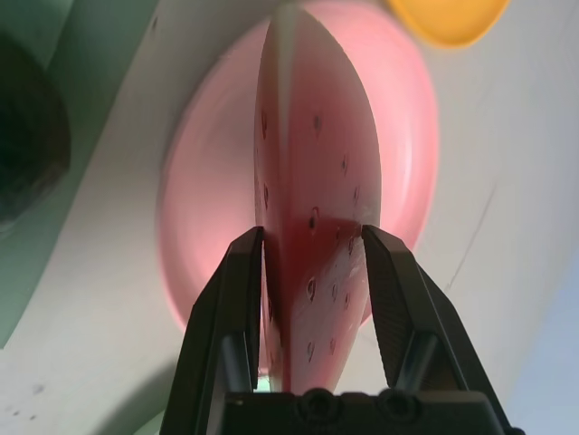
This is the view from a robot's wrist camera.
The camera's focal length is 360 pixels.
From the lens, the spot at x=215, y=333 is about 0.08 m away.
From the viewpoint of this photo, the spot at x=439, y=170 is 0.28 m away.
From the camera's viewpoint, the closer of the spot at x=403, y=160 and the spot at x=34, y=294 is the spot at x=34, y=294.
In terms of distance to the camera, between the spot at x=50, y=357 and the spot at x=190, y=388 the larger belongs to the spot at x=50, y=357.
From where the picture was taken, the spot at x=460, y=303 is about 0.38 m away.
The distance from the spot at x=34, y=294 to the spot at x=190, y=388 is 0.11 m.
